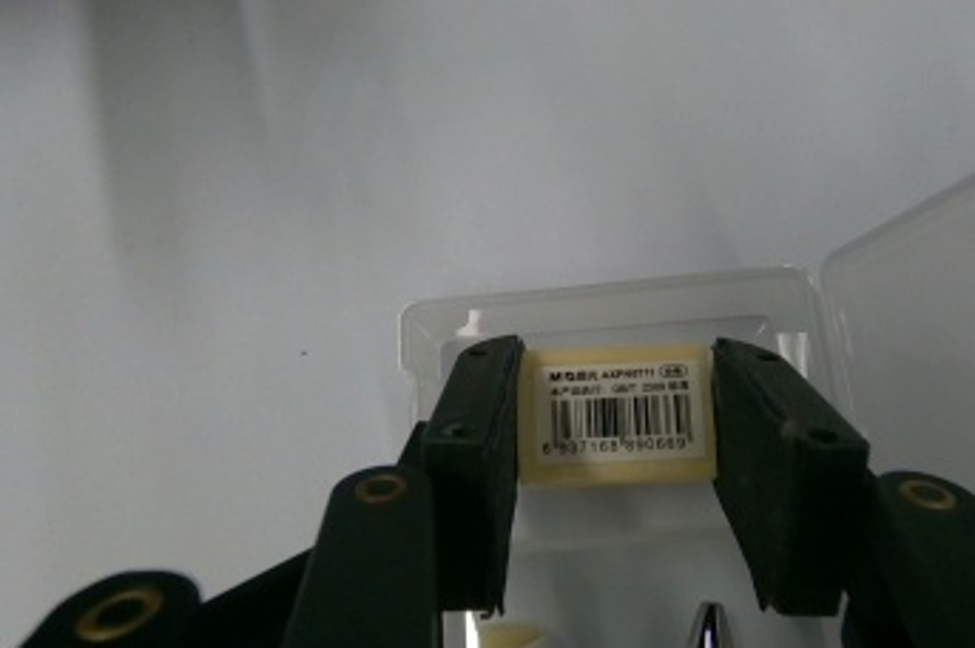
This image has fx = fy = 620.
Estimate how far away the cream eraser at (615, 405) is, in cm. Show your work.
Actual size: about 1.9 cm
Endpoints: (614, 348), (617, 485)
Size in pixels = sqrt((617 - 614)^2 + (485 - 348)^2) = 137 px
Depth = focal length * actual size / size in pixels = 620 * 1.9 / 137 = 8.6 cm
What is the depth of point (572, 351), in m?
0.09
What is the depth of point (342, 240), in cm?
13.9
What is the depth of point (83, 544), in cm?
12.5
